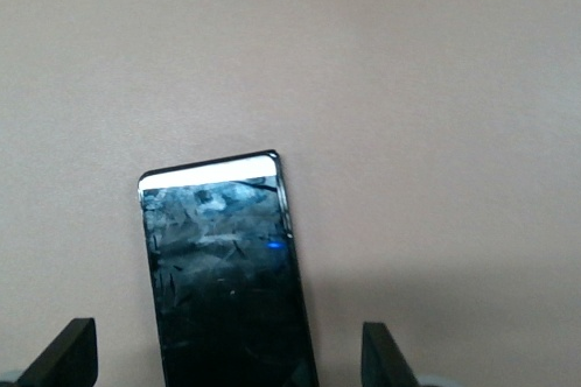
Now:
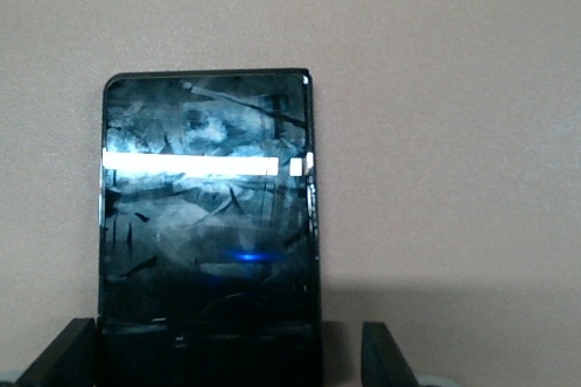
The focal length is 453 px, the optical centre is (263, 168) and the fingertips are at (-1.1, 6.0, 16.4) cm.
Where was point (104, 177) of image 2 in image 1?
[148, 244]
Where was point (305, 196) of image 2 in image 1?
[285, 238]
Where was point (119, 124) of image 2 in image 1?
[153, 207]
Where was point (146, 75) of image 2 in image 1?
[165, 170]
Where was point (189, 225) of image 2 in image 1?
[210, 269]
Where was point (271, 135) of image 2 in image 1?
[256, 200]
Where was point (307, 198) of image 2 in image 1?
[286, 239]
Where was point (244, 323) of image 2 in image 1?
[258, 330]
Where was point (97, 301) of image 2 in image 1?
[156, 328]
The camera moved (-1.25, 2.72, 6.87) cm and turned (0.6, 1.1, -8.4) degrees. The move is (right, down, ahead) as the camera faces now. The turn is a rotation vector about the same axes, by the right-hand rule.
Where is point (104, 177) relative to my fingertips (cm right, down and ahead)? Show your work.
Same point in image 1: (148, 244)
Lens distortion: small
Without the rotation = (148, 244) rotated by (-0.6, -1.1, 8.4) degrees = (128, 231)
Disparity in y = 231 - 177 = 54 px
Pixels from centre = 231 - 168 = 63 px
Depth = (focal length × move down - pixels from centre × move ahead) / disparity = (453 × 2.72 - 63 × 6.87) / 54 = (1232.16 - 432.81) / 54 = 799.35 / 54 = 14.8 cm
Right of the camera = (x - centre x) × depth / focal length = (104 - 263) × 14.8 / 453 = -5.2 cm
Down from the camera = (y - centre y) × depth / focal length = (177 - 168) × 14.8 / 453 = 0.3 cm
Offset = (right, down, depth) - fingertips = (-5.2, 0.3, 14.8) - (-1.1, 6.0, 16.4) = (-4.1, -5.7, -1.6) cm
Between the fingers? no
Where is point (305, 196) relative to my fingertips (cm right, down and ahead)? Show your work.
Same point in image 1: (285, 238)
Lens distortion: small
Without the rotation = (285, 238) rotated by (-0.6, -1.1, 8.4) degrees = (266, 245)
Disparity in y = 245 - 196 = 49 px
Pixels from centre = 245 - 168 = 77 px
Depth = (focal length × move down - pixels from centre × move ahead) / disparity = (453 × 2.72 - 77 × 6.87) / 49 = (1232.16 - 528.99) / 49 = 703.17 / 49 = 14.4 cm
Right of the camera = (x - centre x) × depth / focal length = (305 - 263) × 14.4 / 453 = 1.3 cm
Down from the camera = (y - centre y) × depth / focal length = (196 - 168) × 14.4 / 453 = 0.9 cm
Offset = (right, down, depth) - fingertips = (1.3, 0.9, 14.4) - (-1.1, 6.0, 16.4) = (2.4, -5.1, -2.0) cm
Between the fingers? no
